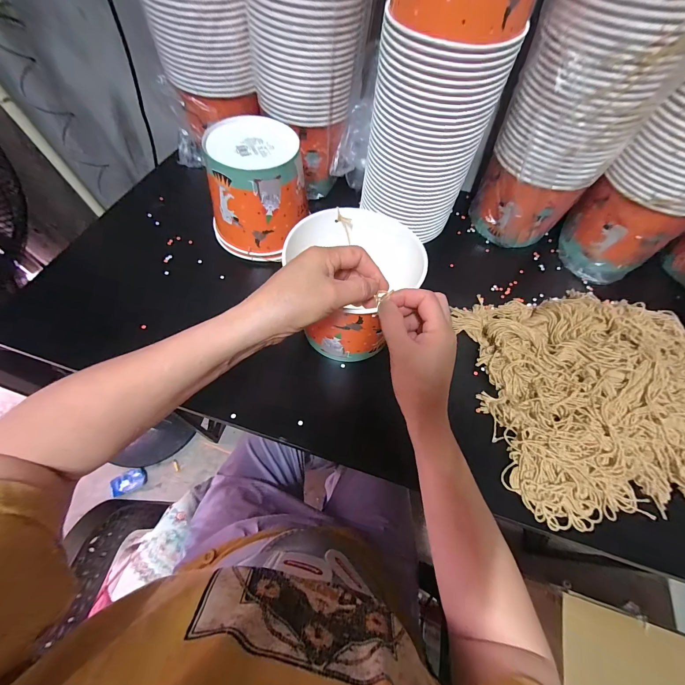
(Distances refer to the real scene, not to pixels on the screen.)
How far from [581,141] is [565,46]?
4.02 inches

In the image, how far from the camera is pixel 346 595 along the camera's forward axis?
25.5 centimetres

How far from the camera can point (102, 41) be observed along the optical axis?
0.666 meters

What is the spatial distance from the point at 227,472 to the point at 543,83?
0.751 m

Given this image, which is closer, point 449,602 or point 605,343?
point 449,602

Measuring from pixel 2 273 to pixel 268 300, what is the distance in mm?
676

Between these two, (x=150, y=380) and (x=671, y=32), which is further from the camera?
(x=671, y=32)

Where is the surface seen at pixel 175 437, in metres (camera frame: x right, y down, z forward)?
(-0.600, 0.340, 1.110)

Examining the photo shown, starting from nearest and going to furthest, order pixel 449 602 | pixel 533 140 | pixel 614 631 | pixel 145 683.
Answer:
pixel 145 683 → pixel 449 602 → pixel 533 140 → pixel 614 631

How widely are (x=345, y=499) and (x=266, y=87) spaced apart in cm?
70.5

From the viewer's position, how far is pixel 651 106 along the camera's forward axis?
369 millimetres

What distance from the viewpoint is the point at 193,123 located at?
0.542m

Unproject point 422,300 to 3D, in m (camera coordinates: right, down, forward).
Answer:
(0.074, -0.039, 0.286)

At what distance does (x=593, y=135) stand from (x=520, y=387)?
0.324 metres

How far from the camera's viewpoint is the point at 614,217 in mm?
481

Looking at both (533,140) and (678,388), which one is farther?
(533,140)

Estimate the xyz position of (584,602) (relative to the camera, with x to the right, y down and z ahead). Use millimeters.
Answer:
(435, 468, 554)

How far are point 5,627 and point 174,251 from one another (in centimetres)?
46.9

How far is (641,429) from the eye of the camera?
362 mm

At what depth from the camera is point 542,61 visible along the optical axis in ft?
1.256

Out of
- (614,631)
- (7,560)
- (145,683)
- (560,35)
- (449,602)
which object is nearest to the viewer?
(145,683)

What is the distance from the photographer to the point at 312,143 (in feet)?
1.722

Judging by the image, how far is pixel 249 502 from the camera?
508 mm
